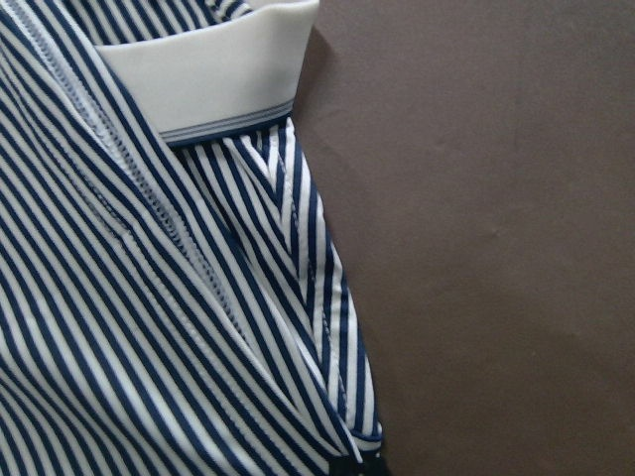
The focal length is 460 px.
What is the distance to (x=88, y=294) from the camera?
17.1cm

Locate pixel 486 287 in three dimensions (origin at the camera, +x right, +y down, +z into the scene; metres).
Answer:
(0.057, 0.017, 0.156)

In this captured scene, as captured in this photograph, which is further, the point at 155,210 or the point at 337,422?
the point at 155,210

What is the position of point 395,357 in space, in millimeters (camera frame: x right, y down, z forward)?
(26, 42, 158)

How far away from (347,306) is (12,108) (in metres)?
0.16

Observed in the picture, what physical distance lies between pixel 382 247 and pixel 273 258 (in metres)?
0.04

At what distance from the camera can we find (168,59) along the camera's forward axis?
0.556 ft

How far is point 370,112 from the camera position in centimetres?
16.9

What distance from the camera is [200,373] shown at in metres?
0.16

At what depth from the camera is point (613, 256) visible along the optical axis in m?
0.15

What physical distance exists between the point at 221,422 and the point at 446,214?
0.346ft

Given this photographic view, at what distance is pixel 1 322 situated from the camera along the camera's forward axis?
172 mm

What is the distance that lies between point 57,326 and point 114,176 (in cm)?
6.0

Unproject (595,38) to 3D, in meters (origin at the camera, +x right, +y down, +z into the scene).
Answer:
(0.097, -0.069, 0.159)

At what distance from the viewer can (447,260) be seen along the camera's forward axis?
6.25 inches

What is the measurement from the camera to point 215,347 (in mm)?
160

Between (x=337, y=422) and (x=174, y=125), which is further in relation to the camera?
(x=174, y=125)

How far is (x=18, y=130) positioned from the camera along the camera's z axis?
0.603 ft

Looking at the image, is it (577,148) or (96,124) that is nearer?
(577,148)

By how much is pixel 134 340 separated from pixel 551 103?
0.556 ft

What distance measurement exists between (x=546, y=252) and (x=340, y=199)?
0.236 feet
